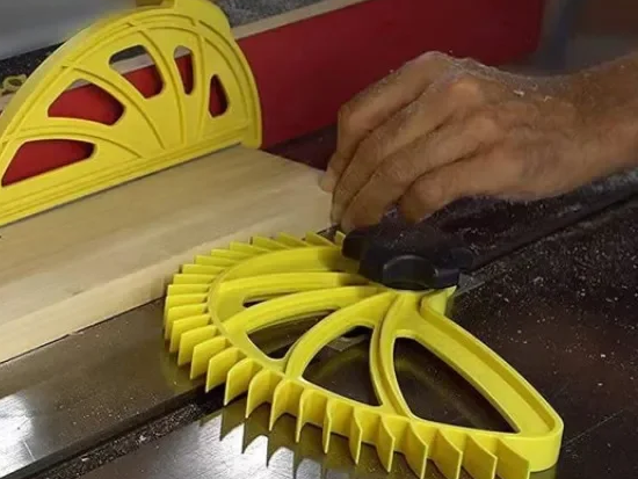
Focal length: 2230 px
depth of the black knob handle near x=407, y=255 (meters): 1.26
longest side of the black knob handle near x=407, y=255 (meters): 0.07
